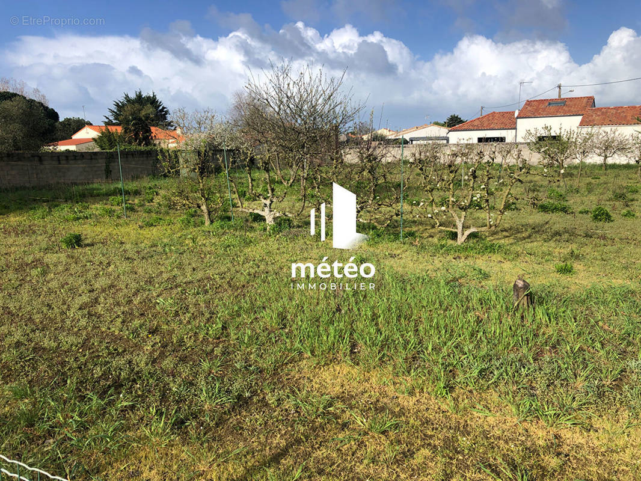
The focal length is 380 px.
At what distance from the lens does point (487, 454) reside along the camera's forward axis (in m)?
2.50

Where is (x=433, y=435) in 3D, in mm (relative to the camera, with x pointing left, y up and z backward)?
(-793, -1373, -2670)

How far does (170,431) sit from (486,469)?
212cm

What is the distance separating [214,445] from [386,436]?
3.89ft

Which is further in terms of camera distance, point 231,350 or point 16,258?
point 16,258

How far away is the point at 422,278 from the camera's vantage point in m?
5.36

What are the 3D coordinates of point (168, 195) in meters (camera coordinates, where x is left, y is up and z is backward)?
(4.32, 1.29, -10.80)

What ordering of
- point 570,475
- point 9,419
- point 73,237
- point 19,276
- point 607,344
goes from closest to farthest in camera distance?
point 570,475 < point 9,419 < point 607,344 < point 19,276 < point 73,237

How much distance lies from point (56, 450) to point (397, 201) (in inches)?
284

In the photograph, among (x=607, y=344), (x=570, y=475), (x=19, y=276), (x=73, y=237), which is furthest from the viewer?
(x=73, y=237)

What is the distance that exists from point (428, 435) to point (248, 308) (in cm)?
255

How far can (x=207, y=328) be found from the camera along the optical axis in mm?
4125

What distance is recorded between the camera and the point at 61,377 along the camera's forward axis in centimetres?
330

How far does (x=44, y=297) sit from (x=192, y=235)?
11.4 feet

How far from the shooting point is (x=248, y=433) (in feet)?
8.85

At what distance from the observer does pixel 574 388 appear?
3.08 m

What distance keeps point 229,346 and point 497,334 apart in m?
2.69

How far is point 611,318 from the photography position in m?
4.12

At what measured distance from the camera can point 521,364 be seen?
3371mm

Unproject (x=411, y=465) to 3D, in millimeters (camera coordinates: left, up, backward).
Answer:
(-581, -1431, -2418)

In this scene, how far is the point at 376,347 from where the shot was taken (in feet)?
11.7

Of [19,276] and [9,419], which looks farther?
[19,276]
